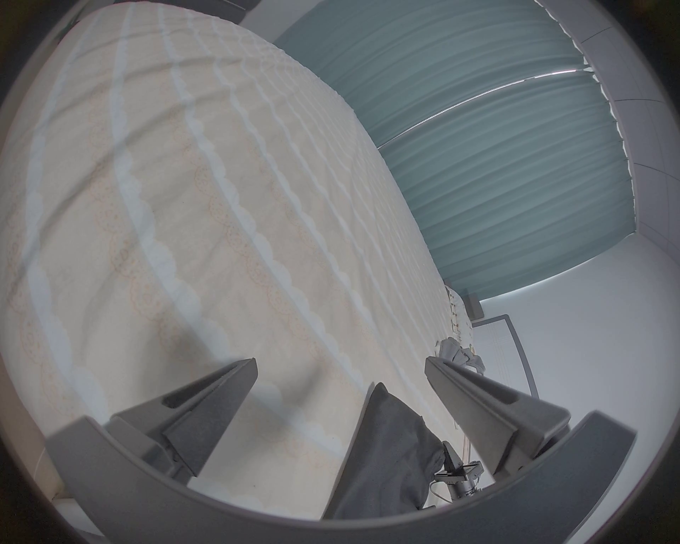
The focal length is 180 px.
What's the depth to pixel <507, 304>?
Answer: 51.5 inches.
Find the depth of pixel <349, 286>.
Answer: 9.2 inches.
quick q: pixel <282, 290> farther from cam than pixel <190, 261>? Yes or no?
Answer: Yes.
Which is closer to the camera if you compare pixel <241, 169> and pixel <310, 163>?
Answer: Pixel <241, 169>.
